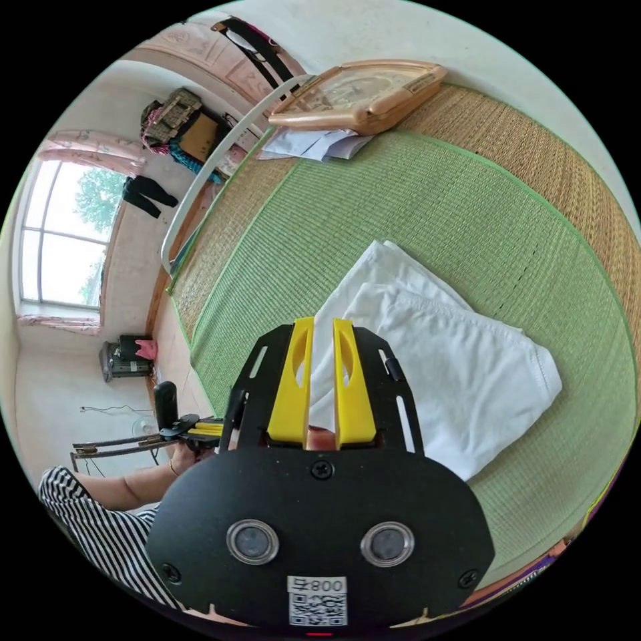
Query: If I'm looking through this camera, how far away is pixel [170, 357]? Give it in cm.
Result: 200.4
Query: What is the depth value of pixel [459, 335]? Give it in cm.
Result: 17.1
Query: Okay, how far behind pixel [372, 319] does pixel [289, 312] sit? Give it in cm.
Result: 8.0
